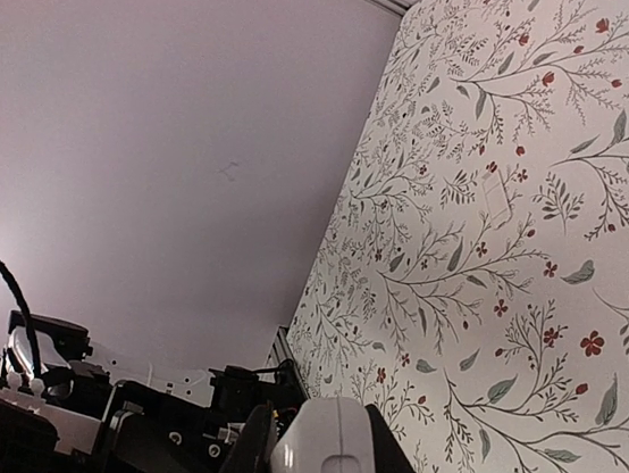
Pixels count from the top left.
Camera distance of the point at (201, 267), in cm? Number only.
74.8

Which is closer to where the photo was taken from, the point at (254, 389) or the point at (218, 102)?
point at (254, 389)

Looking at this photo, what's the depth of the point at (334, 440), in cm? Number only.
6.5

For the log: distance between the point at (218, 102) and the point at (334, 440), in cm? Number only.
70.6

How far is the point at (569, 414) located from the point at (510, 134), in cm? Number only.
25.0

